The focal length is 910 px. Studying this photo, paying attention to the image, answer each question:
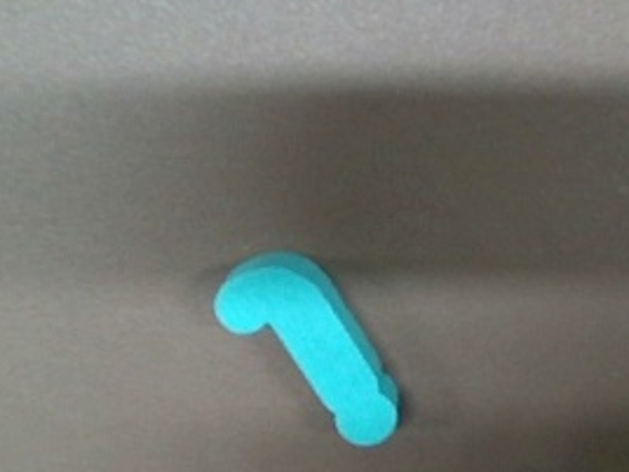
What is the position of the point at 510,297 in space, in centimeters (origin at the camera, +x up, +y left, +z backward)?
(-0.9, -3.0, -13.6)

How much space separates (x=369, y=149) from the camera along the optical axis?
5.25 inches

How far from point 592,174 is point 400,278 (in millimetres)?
33

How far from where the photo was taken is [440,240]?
135 mm

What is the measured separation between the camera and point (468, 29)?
0.128m

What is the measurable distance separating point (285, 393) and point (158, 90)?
50 millimetres

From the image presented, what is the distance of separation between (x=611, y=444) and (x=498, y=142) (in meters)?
0.052

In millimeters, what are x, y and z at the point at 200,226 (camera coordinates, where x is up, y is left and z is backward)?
(1, 16, -139)

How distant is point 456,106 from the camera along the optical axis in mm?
131

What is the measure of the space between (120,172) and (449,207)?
0.048m

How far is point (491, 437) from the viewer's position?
14.2 centimetres

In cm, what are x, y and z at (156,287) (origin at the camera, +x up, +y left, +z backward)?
(-0.8, 2.3, -14.2)

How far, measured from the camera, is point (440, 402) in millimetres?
141

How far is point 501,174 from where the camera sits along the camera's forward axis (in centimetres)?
13.2

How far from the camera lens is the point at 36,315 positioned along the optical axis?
145 mm

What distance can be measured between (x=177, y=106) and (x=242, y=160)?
0.012 m

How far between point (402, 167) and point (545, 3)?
31 millimetres

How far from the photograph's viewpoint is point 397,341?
14.0 cm
